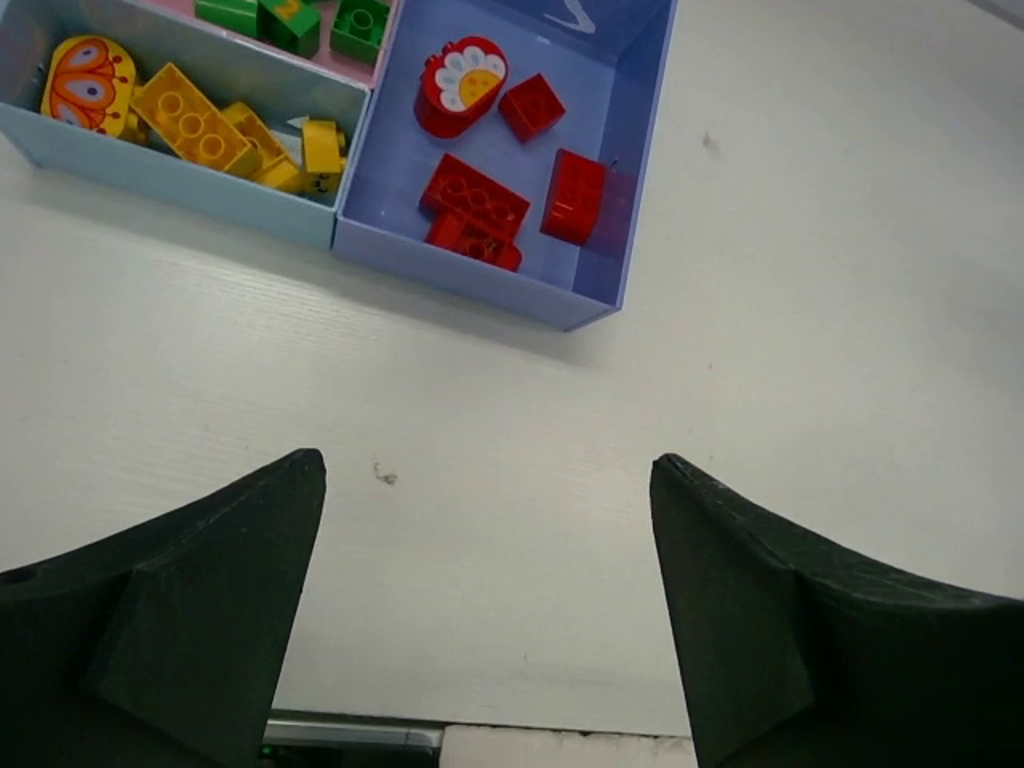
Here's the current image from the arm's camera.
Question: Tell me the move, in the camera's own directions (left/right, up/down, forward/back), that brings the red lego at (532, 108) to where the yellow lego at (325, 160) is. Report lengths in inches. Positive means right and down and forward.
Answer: -4.7, +2.3, -2.5

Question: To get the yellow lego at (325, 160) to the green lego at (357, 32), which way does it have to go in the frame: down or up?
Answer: up

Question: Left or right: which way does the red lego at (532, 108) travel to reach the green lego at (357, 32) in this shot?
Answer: left

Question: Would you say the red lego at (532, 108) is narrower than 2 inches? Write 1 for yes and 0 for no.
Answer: 1

